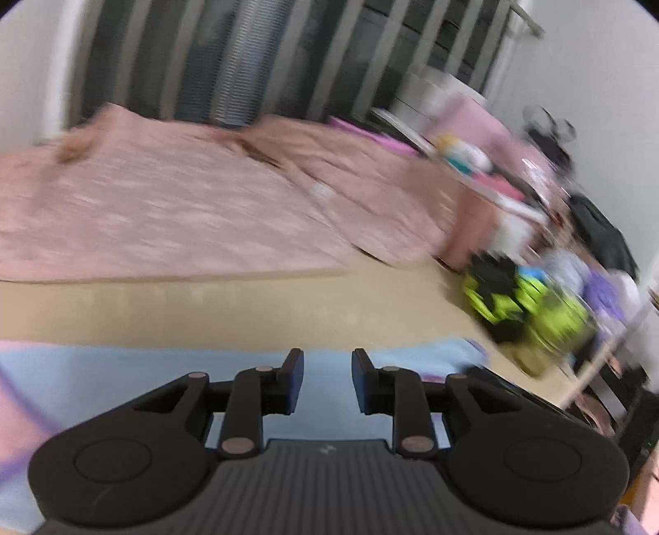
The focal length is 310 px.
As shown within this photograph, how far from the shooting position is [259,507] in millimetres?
42

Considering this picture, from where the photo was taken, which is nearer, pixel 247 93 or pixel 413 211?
pixel 413 211

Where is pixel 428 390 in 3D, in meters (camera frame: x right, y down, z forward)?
(0.031, 0.034, 0.089)

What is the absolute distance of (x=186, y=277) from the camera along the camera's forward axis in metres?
0.286

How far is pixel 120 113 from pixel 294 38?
0.465 m

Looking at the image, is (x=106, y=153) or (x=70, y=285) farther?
(x=106, y=153)

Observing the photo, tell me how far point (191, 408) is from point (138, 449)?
21 millimetres

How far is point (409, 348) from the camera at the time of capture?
30.8 cm

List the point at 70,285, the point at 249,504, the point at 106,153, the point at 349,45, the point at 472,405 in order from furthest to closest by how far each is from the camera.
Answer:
the point at 349,45 > the point at 106,153 > the point at 70,285 > the point at 472,405 > the point at 249,504

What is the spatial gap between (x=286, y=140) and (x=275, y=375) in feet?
2.070

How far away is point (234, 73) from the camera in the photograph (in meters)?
0.647

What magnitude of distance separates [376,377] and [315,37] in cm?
95.0

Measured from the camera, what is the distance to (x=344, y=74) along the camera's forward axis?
73.3 cm

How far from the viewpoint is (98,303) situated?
22.1 centimetres

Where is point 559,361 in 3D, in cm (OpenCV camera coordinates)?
(29.2, 10.2, 30.1)

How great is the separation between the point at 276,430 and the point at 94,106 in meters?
0.878

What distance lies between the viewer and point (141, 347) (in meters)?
0.207

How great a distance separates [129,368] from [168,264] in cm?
13.1

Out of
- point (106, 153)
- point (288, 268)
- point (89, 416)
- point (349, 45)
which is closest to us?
point (89, 416)

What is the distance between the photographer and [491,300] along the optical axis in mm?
388

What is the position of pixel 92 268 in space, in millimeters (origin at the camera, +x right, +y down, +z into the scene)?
(-236, -12, 242)

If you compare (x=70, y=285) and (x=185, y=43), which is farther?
(x=185, y=43)

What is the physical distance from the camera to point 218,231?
1.197 ft
